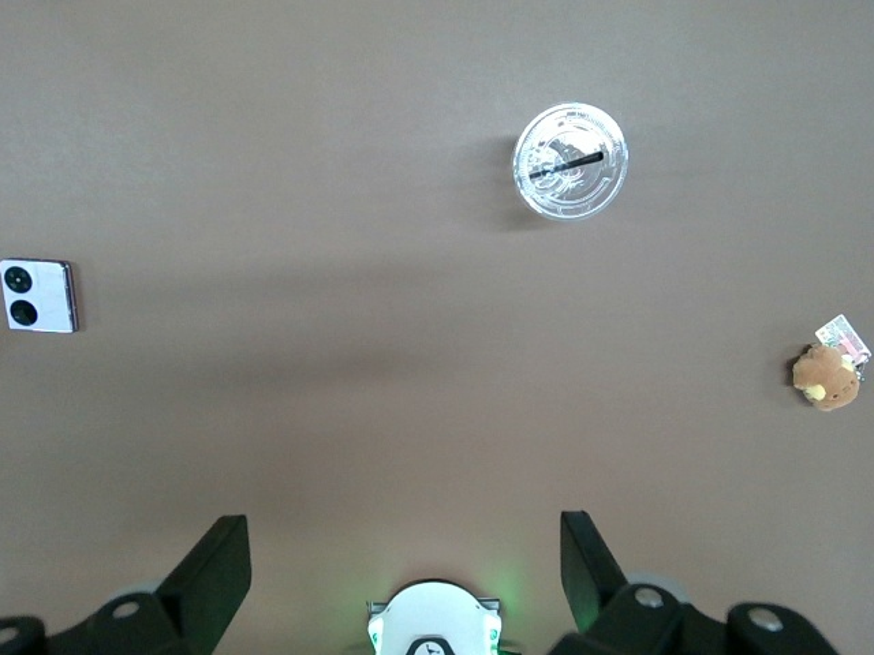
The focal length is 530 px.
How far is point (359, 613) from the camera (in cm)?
75.6
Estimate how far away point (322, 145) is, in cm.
58.1
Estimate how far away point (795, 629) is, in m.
0.092
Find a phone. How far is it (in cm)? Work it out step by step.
Location: (37, 285)
Edge pixels: (39, 259), (39, 330)
Size in the image = 330 − 259 = 71 px
Actual size ≈ 8.6 cm
Distance = focal length × actual size ÷ size in the image = 530 × 8.6 ÷ 71 = 64.2 cm
